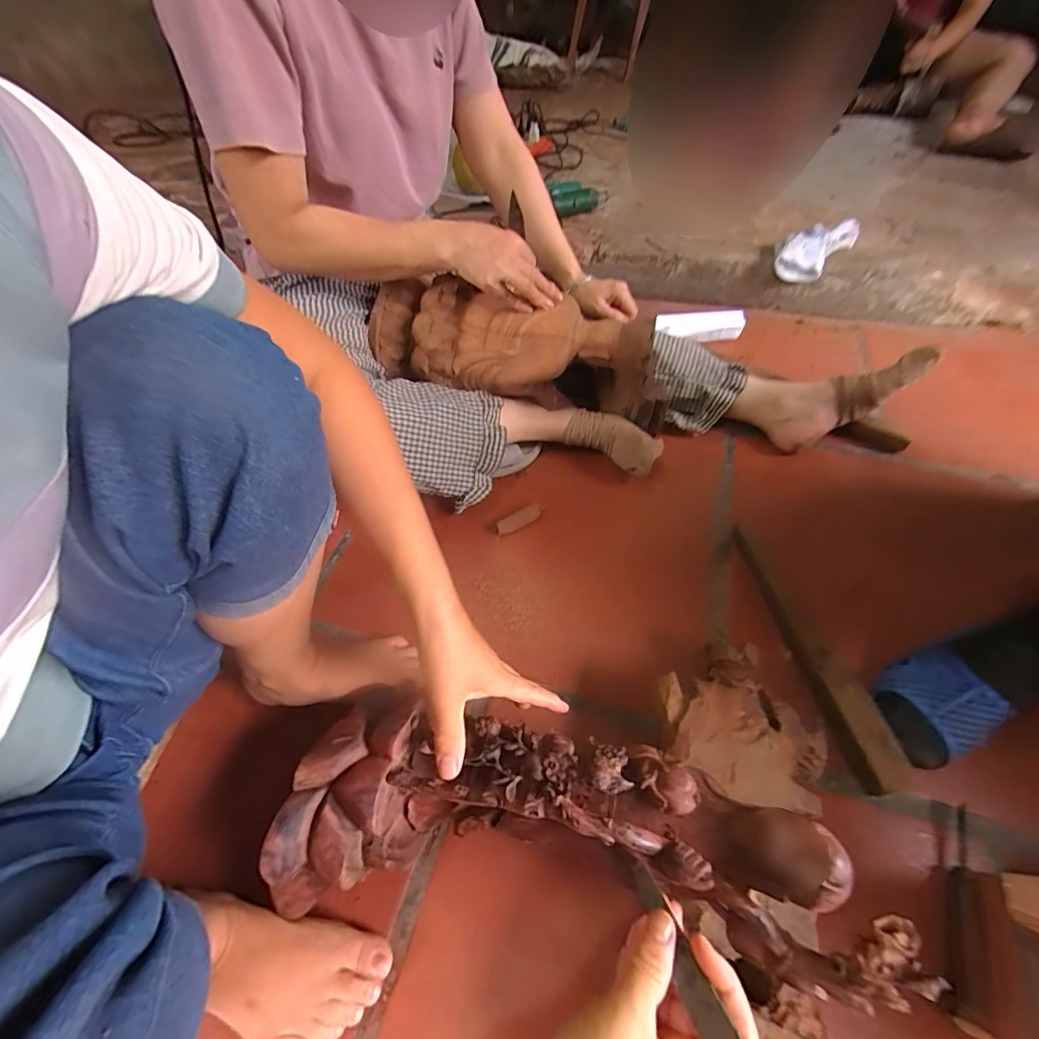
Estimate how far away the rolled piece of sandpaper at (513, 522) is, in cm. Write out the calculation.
Edge pixels: (494, 533), (541, 508)
Actual size ≈ 7.5 cm
Apparent size = √((541 − 494)² + (533 − 508)²) = 53 px
Focal length ≈ 460 px
Depth = focal length × actual size / apparent size = 460 × 7.5 / 53 = 65.1 cm
